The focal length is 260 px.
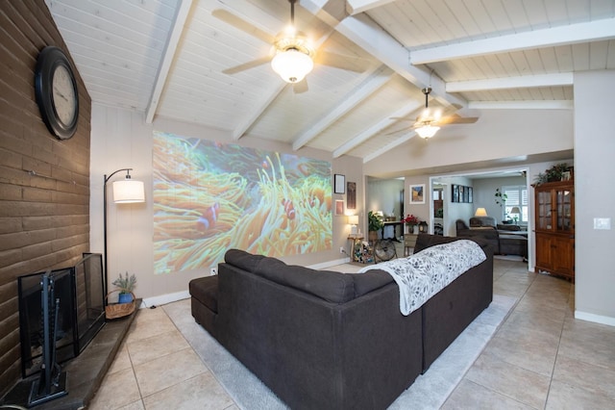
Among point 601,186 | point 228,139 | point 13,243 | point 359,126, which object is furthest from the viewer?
point 359,126

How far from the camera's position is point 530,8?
221 centimetres

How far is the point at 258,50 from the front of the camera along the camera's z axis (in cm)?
289

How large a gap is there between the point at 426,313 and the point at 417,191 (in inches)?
222

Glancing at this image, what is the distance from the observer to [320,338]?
1369 millimetres

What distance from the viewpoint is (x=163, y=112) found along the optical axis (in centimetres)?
356

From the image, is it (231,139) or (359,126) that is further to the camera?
(359,126)

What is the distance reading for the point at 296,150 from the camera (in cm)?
522

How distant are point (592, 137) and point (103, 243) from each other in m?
5.84

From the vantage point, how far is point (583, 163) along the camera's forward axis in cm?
295

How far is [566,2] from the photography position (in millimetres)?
2096

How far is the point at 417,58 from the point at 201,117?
301cm

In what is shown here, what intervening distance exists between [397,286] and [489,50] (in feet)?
8.78

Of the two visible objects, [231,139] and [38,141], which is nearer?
[38,141]

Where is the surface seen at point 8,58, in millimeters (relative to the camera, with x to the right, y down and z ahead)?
(-1932, -946, 1678)

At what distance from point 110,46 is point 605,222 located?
547cm

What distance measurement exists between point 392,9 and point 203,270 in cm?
406

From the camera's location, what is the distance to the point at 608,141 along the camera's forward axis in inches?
111

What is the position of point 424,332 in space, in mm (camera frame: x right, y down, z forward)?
(872, 951, 1942)

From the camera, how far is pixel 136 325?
2.90 metres

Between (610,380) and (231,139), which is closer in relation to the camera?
(610,380)

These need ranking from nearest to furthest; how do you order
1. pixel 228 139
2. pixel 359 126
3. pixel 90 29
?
1. pixel 90 29
2. pixel 228 139
3. pixel 359 126

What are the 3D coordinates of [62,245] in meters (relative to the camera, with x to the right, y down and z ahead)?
(-2.27, 0.38, 2.42)
